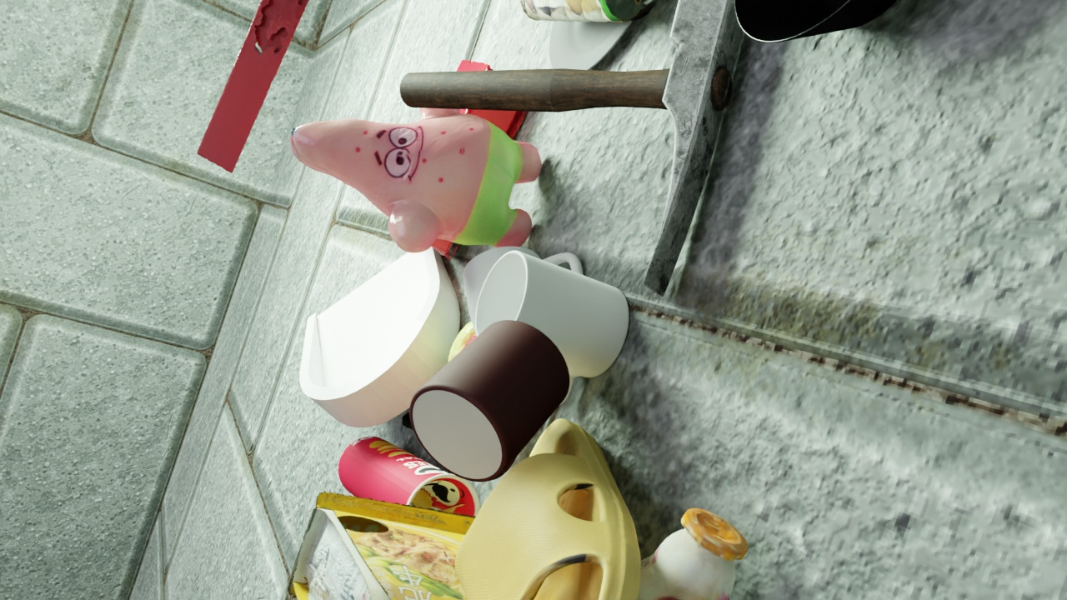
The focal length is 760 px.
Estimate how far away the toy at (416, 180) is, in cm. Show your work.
Edge pixels: (300, 162), (536, 148)
Physical size ~ 21.9 cm
Apparent size = sqrt((536 - 300)**2 + (162 - 148)**2) = 236 px
Distance = focal length * physical size / apparent size = 760 * 21.9 / 236 = 70.5 cm
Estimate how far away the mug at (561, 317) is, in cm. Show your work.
Edge pixels: (464, 270), (623, 344)
Physical size ~ 13.2 cm
Apparent size = sqrt((623 - 464)**2 + (344 - 270)**2) = 175 px
Distance = focal length * physical size / apparent size = 760 * 13.2 / 175 = 57.3 cm
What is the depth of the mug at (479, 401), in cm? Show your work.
Edge pixels: (434, 461), (555, 345)
Physical size ~ 11.1 cm
Apparent size = sqrt((555 - 434)**2 + (461 - 345)**2) = 168 px
Distance = focal length * physical size / apparent size = 760 * 11.1 / 168 = 50.2 cm
